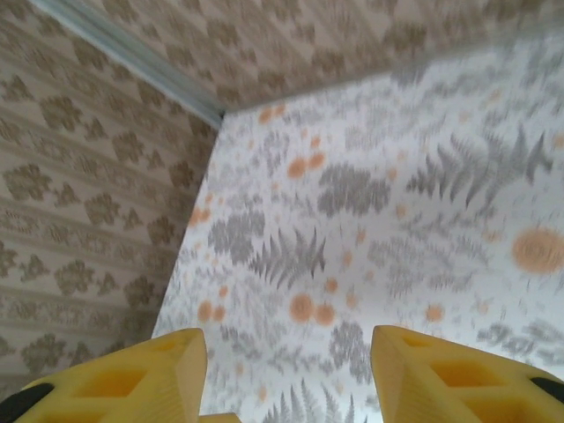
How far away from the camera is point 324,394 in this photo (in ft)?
1.390

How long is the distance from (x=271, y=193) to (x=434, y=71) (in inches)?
12.58

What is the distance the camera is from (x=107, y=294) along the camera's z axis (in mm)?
707

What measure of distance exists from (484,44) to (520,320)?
0.359 meters

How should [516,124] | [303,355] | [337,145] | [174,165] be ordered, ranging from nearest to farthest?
[516,124] < [303,355] < [337,145] < [174,165]

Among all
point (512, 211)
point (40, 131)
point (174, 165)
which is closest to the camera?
point (512, 211)

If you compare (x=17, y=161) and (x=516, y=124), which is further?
(x=17, y=161)

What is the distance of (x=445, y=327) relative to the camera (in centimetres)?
36.6

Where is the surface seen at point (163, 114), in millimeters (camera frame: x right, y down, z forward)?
(-279, -224, 789)

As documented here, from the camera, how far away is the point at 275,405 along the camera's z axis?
18.19 inches

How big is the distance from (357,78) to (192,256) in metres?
0.463

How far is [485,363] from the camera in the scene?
0.225 ft

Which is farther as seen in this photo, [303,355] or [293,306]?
[293,306]

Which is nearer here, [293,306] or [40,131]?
[293,306]

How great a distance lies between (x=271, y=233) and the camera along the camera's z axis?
583mm

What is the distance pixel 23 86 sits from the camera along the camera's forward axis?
59.5 centimetres

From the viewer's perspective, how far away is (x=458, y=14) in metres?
0.461

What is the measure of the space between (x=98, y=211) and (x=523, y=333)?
28.20 inches

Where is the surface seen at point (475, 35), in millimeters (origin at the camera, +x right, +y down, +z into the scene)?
(271, -249, 483)

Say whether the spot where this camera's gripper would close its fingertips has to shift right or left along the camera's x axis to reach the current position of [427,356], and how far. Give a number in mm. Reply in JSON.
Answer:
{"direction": "right", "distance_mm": 29}

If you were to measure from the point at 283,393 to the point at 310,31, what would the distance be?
1.807ft

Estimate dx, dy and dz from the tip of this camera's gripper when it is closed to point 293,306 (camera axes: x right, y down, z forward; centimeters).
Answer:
(1.2, 10.2, 40.7)

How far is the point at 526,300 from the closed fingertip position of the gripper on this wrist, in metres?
0.335

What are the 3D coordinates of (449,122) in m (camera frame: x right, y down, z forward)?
(0.216, -0.115, 0.447)

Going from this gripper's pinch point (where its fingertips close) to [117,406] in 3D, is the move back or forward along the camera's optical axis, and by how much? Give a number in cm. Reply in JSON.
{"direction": "back", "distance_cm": 3.6}

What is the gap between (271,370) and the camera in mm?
485

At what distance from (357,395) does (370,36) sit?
1.675ft
